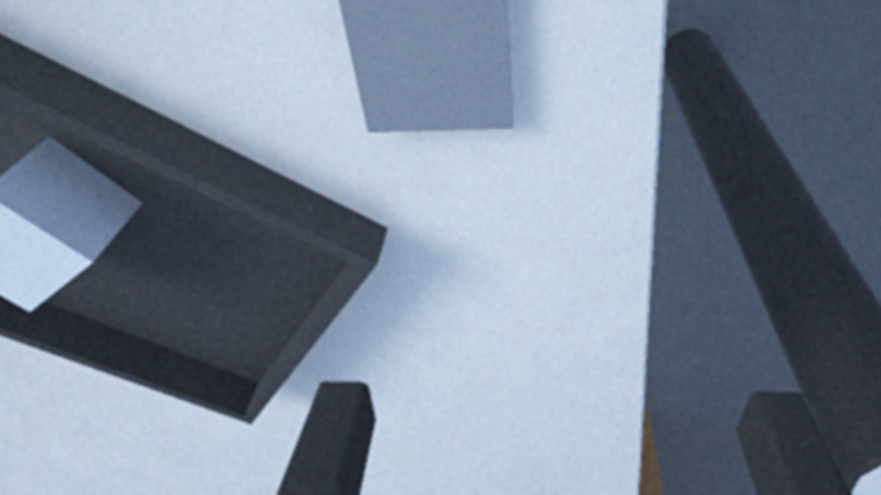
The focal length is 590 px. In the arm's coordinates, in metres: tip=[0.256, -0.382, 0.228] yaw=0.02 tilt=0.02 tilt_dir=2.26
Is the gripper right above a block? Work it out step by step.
Block: pixel (34, 225)
Spot straight below the gripper: (541, 56)
Gap right in the image ≈ -0.218 m
Gap up in the image ≈ -0.063 m
Image right, in the arm's axes = (cos(yaw), sin(yaw)) = (cos(0.02), sin(0.02)) = (1.000, 0.020)
Image up, in the arm's axes = (-sin(yaw), cos(yaw)) = (-0.020, 1.000)
Move = gap right * image right + gap up * image up = -0.218 * (1.000, 0.020) + (-0.063) * (-0.020, 1.000) = (-0.217, -0.067) m
Goal = tip + move = (0.256, -0.382) + (-0.217, -0.067) = (0.039, -0.449) m
Distance to move = sqrt((-0.217)^2 + (-0.067)^2) = 0.227 m
Lined up (within 0.02 m)? 0.227 >= 0.02, so no
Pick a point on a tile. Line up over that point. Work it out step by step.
Tile: pixel (429, 52)
Spot straight below the gripper: (541, 56)
Gap right in the image ≈ -0.046 m
Gap up in the image ≈ 0.004 m
Image right, in the arm's axes = (cos(yaw), sin(yaw)) = (cos(0.02), sin(0.02)) = (1.000, 0.020)
Image up, in the arm's axes = (-sin(yaw), cos(yaw)) = (-0.020, 1.000)
Move = gap right * image right + gap up * image up = -0.046 * (1.000, 0.020) + 0.004 * (-0.020, 1.000) = (-0.046, 0.003) m
Goal = tip + move = (0.256, -0.382) + (-0.046, 0.003) = (0.210, -0.379) m
Distance to move = sqrt((-0.046)^2 + 0.003^2) = 0.046 m
Lined up before moving (within 0.02 m)? 0.046 >= 0.02, so no
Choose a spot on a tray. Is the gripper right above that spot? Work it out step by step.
Tray: pixel (178, 255)
Spot straight below the gripper: (541, 56)
Gap right in the image ≈ -0.194 m
Gap up in the image ≈ -0.121 m
Image right, in the arm's axes = (cos(yaw), sin(yaw)) = (cos(0.02), sin(0.02)) = (1.000, 0.020)
Image up, in the arm's axes = (-sin(yaw), cos(yaw)) = (-0.020, 1.000)
Move = gap right * image right + gap up * image up = -0.194 * (1.000, 0.020) + (-0.121) * (-0.020, 1.000) = (-0.192, -0.125) m
Goal = tip + move = (0.256, -0.382) + (-0.192, -0.125) = (0.064, -0.507) m
Distance to move = sqrt((-0.192)^2 + (-0.125)^2) = 0.229 m
Lined up (within 0.02 m)? 0.229 >= 0.02, so no
